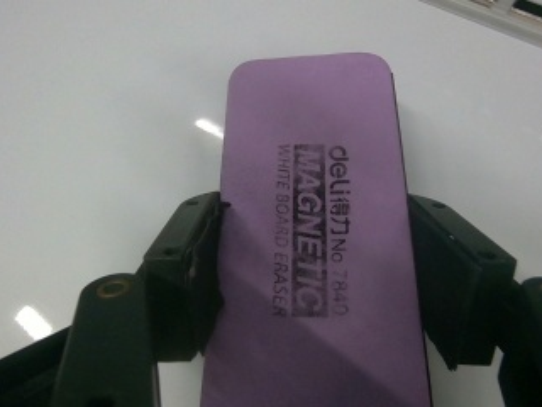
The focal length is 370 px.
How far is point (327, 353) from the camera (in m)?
0.075
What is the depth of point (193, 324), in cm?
7.1
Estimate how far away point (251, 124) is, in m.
0.094
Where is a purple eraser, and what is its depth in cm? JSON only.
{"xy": [315, 345], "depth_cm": 7.6}
